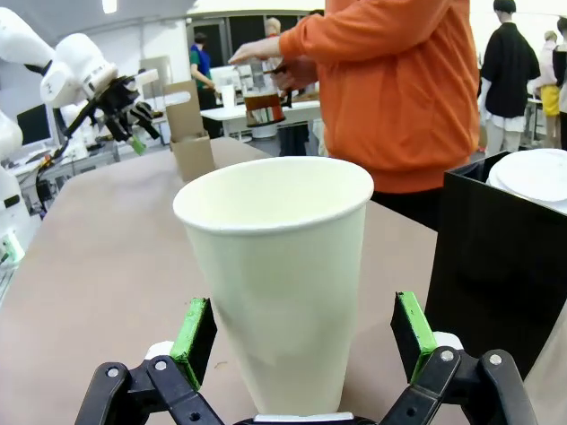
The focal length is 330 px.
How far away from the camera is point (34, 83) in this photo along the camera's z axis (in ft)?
14.633

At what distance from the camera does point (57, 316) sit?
1.011 feet

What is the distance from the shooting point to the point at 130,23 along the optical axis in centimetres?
510.4

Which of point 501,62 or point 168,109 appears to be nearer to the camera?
point 168,109

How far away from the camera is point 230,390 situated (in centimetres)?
22.1

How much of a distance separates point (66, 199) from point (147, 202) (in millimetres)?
310

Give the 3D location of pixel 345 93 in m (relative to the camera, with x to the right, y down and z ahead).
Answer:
(0.117, -0.224, 0.581)

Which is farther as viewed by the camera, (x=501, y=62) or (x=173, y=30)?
(x=173, y=30)

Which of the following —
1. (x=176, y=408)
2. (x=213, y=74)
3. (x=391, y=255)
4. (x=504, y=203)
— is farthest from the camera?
(x=213, y=74)

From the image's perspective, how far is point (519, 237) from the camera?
0.161 m

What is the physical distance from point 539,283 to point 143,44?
6.864 metres

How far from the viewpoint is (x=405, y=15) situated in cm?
41.9

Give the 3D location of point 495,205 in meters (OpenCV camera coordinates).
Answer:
(0.131, -0.005, 0.172)

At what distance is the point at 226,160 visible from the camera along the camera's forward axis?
2.757ft

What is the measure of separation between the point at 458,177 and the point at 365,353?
154mm

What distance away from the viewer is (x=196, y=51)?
4.092 meters

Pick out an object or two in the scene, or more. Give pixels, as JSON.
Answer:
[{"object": "tall white paper cup", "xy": [276, 267]}, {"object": "amber-brown drink", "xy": [264, 105]}]

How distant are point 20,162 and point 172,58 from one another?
14.637 feet
